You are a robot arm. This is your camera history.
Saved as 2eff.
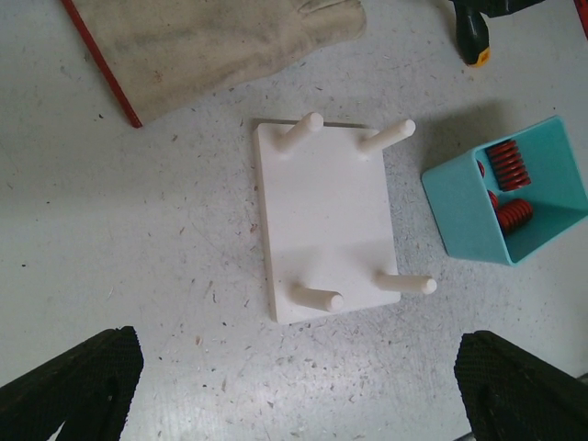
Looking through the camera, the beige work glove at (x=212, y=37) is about 0.271 metres away.
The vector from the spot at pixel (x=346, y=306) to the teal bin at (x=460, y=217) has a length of 0.136 metres.
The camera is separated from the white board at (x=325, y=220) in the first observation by 0.299 metres.
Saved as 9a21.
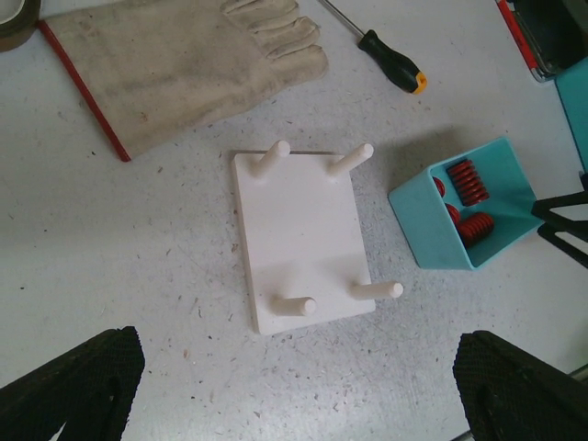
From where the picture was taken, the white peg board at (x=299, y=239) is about 0.326 metres away.
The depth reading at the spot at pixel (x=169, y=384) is 0.268 metres.
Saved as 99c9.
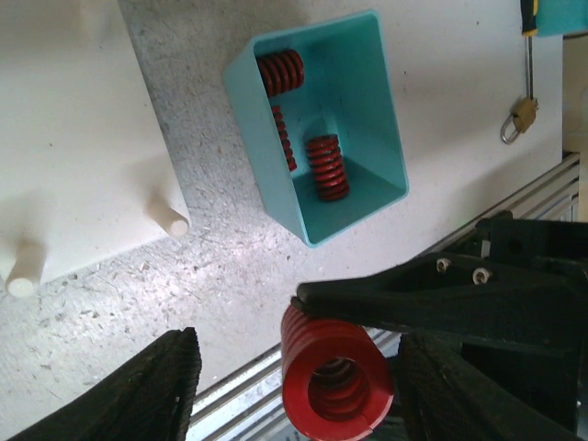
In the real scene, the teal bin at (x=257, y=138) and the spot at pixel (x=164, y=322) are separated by 0.165 metres, point to point.
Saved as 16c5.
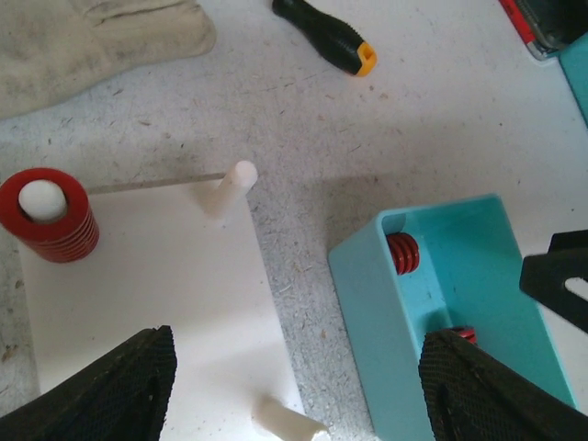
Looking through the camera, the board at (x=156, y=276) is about 0.194 metres away.
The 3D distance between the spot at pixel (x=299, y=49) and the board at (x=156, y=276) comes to 0.221 metres.
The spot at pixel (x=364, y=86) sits 0.321 metres from the camera.
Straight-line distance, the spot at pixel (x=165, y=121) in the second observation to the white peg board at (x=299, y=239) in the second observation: 0.151 metres.
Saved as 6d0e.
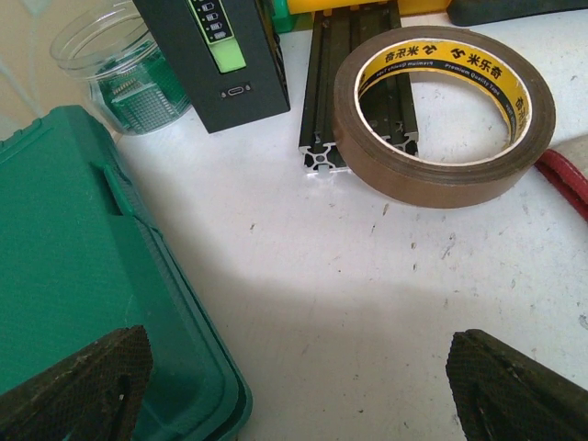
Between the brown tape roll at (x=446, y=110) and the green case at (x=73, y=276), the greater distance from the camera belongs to the brown tape roll.
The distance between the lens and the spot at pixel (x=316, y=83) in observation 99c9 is 0.318 metres.
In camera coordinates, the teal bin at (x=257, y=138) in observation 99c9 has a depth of 0.259 metres.
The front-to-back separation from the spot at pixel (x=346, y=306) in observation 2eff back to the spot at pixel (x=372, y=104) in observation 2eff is 0.054 metres.
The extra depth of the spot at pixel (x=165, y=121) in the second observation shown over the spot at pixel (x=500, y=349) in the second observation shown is 0.220 metres.
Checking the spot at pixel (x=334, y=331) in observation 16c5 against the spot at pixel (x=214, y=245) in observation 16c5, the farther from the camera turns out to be the spot at pixel (x=334, y=331) in observation 16c5.
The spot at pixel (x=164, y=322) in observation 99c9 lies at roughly 0.289 metres from the camera.
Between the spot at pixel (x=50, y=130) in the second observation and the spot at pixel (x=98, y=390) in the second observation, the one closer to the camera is the spot at pixel (x=98, y=390) in the second observation.
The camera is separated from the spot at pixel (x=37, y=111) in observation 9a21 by 0.271 metres.
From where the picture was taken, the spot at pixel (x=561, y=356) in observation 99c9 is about 0.100 metres away.
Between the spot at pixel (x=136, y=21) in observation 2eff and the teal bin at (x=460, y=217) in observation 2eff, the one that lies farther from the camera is the teal bin at (x=460, y=217) in observation 2eff.
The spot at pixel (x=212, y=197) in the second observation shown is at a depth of 0.316 metres.
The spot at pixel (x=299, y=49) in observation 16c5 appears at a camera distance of 0.302 metres.
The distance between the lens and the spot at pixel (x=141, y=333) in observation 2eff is 0.246 metres.
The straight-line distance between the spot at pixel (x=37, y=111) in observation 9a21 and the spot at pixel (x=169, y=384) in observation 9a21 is 0.231 metres.
